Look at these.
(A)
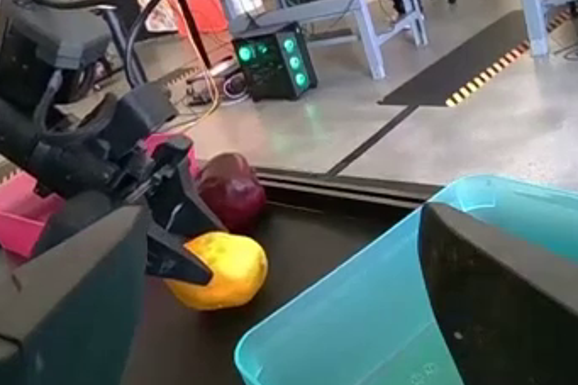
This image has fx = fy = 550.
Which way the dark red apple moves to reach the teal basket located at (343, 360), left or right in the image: right.
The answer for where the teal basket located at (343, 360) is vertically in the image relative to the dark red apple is down.
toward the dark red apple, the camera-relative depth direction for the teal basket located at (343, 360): farther
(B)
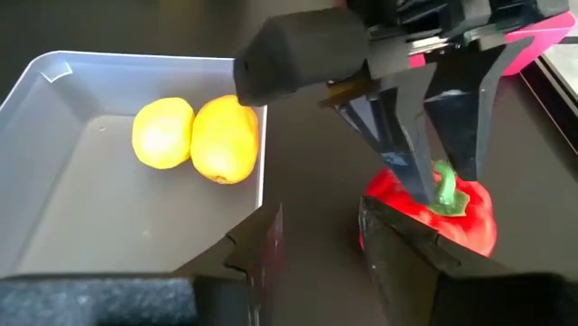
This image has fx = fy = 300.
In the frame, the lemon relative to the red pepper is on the left.
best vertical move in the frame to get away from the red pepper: up
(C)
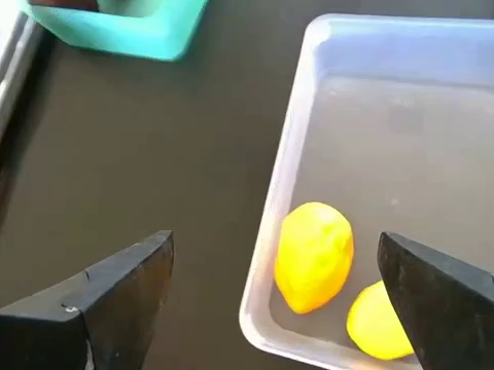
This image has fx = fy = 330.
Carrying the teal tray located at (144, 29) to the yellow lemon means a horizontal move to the right in the frame.
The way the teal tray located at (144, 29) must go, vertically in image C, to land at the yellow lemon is down.
